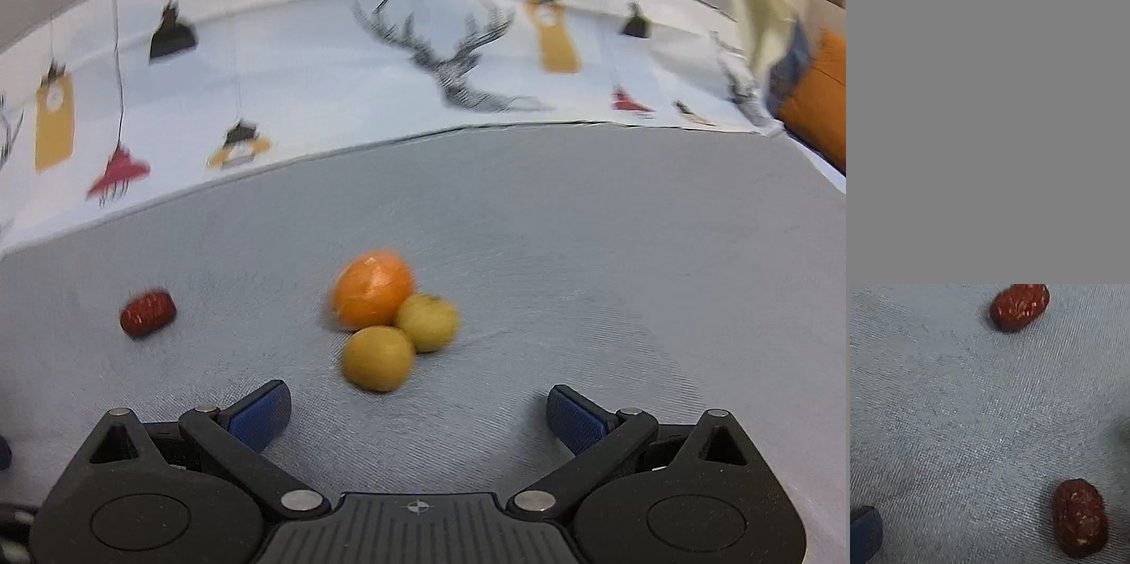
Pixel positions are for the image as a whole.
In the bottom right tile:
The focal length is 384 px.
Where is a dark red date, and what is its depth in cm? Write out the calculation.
Pixel: (1078, 517)
Endpoints: (1052, 523), (1105, 513)
Apparent size = sqrt((1105 - 1052)^2 + (523 - 513)^2) = 54 px
Actual size ≈ 2.1 cm
Distance = focal length * actual size / apparent size = 384 * 2.1 / 54 = 14.9 cm
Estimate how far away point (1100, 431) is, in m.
0.170
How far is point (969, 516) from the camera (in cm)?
15.1
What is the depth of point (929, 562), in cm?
14.3
